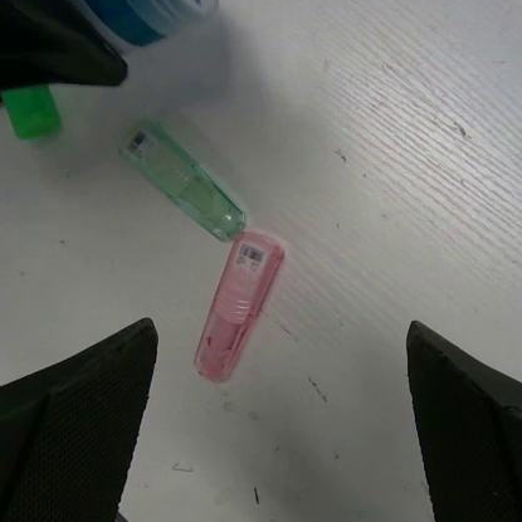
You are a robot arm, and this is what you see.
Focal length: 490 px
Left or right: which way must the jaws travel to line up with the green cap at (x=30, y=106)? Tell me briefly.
The green cap at (x=30, y=106) lies to the gripper's left.
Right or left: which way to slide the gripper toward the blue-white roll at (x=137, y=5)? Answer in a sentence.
The blue-white roll at (x=137, y=5) is positioned to the gripper's left.
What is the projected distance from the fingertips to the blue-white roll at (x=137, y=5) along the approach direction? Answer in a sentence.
For the fingertips to be even with the blue-white roll at (x=137, y=5), the arm must advance 10.8 centimeters.
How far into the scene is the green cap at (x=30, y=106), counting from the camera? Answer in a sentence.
Seen from the camera, the green cap at (x=30, y=106) lies at a depth of 28.6 centimeters.
